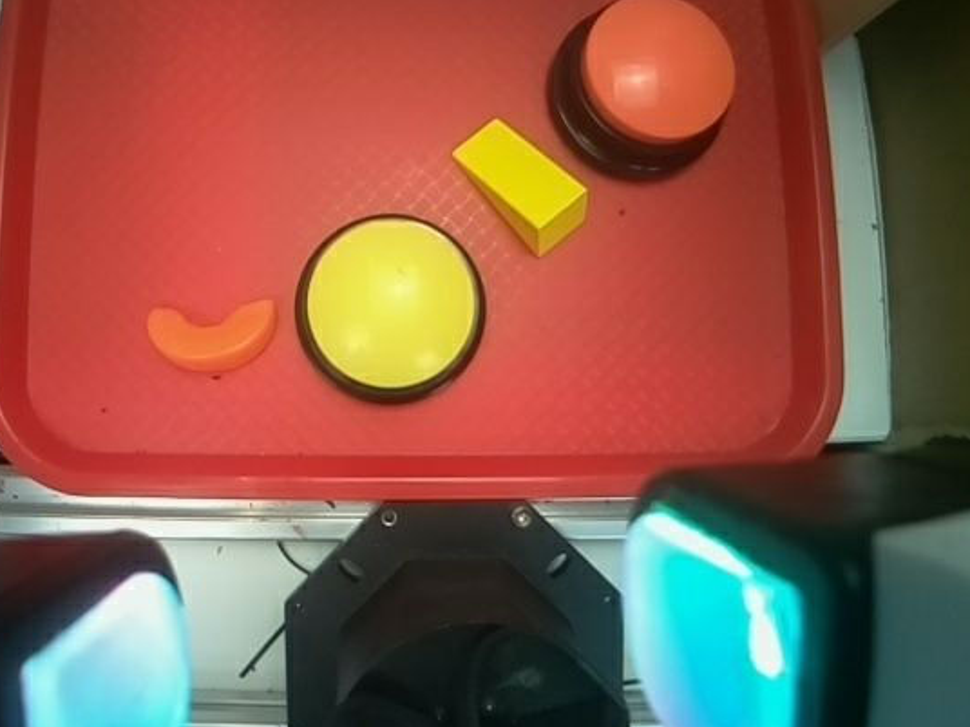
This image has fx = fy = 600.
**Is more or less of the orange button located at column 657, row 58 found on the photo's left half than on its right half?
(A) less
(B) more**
(A)

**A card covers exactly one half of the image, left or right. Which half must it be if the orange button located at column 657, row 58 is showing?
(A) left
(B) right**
(A)

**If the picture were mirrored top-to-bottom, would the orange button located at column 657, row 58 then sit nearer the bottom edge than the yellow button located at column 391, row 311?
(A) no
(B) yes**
(B)

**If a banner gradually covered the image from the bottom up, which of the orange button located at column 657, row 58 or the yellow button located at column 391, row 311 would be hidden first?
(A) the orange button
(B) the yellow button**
(B)

